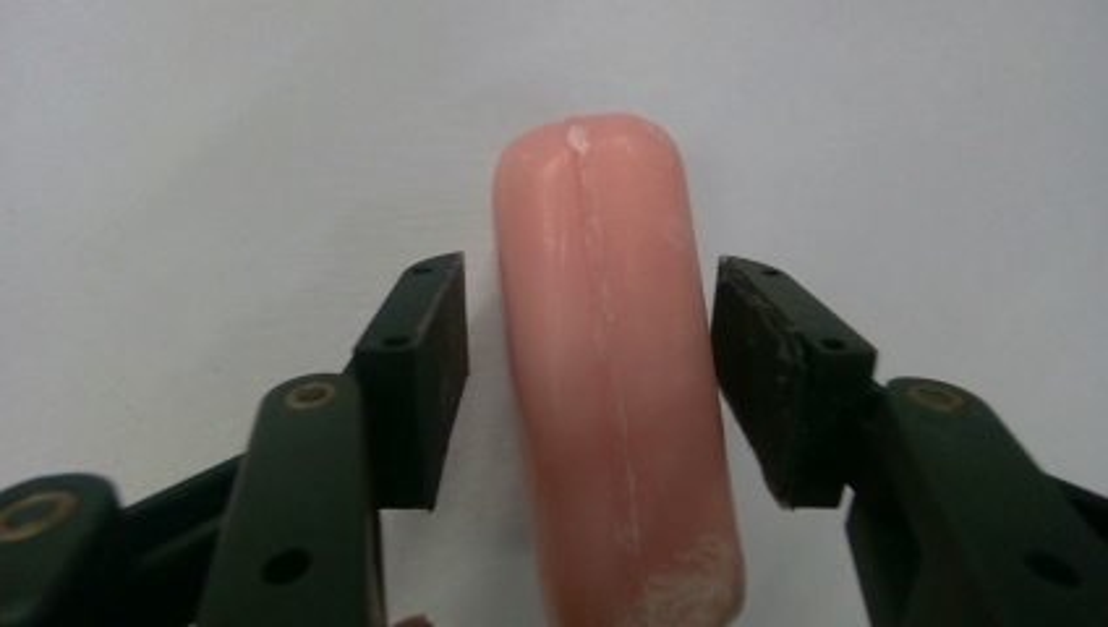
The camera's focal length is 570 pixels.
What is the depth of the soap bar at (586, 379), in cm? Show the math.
True size ≈ 2.8 cm
Opposite edges: (517, 388), (711, 363)
Size in pixels = √((711 − 517)² + (388 − 363)²) = 196 px
Distance = focal length × true size / size in pixels = 570 × 2.8 / 196 = 8.1 cm
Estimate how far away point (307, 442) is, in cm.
6.5
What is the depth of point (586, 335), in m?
0.08
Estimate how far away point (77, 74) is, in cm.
12.8
